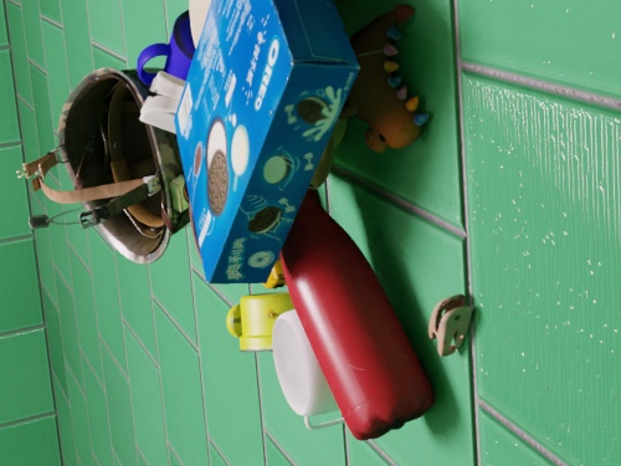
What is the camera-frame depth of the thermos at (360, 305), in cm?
93.4
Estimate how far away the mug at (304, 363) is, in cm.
101.6
